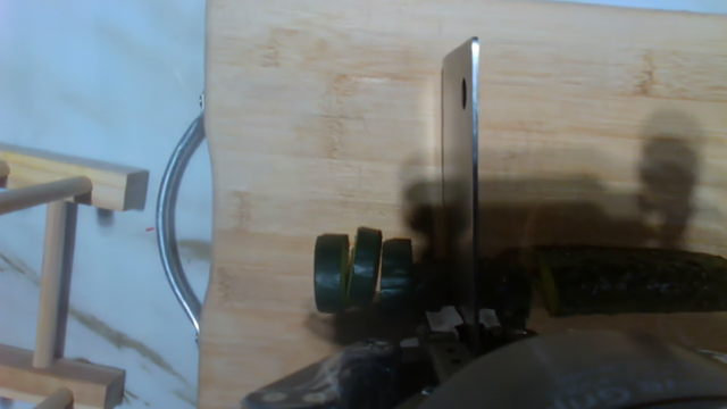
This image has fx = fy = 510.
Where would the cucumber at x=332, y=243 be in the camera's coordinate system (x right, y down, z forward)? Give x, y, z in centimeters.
(-1.8, 1.6, 23.4)
